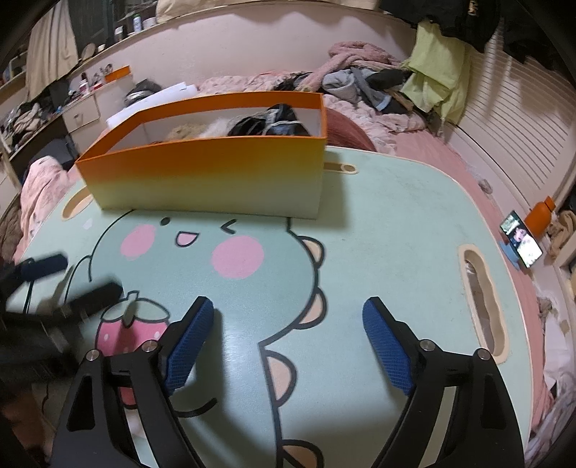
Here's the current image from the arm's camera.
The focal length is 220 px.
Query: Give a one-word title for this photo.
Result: Tabletop
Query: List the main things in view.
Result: table, box, clothes, phone, orange bottle, black gripper
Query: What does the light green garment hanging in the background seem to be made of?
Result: It seems to be made of soft fabric.
Query: The point at x=395, y=196 or the mint cartoon table at pixel x=378, y=230, farther from camera?
Result: point at x=395, y=196
